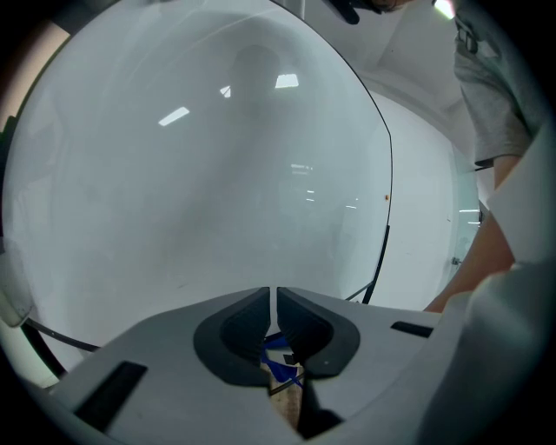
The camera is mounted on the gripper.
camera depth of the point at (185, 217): 12.2 centimetres.
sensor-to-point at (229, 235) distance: 15.2 centimetres.
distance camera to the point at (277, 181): 17.5 centimetres.
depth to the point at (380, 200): 44.4 centimetres.
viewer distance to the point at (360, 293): 47.1 centimetres.
